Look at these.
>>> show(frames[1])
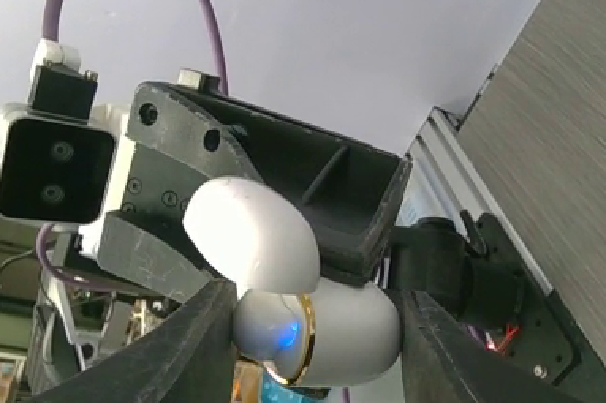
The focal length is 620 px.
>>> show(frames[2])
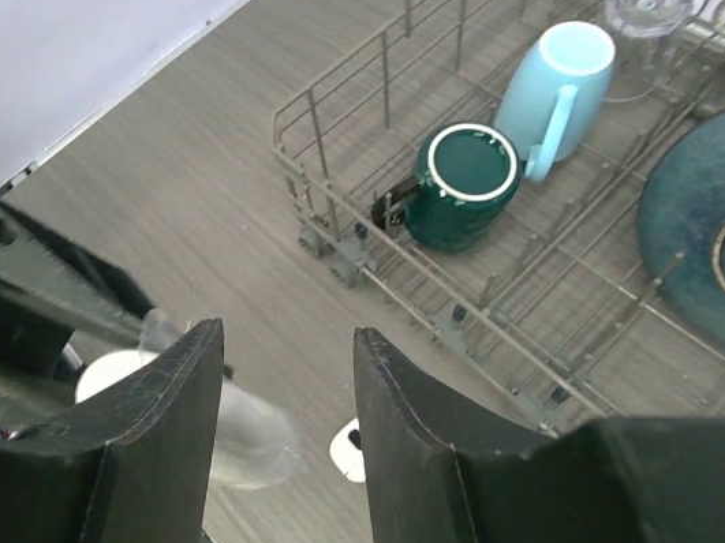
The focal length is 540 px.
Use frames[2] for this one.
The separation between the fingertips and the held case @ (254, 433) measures 3.1 cm.
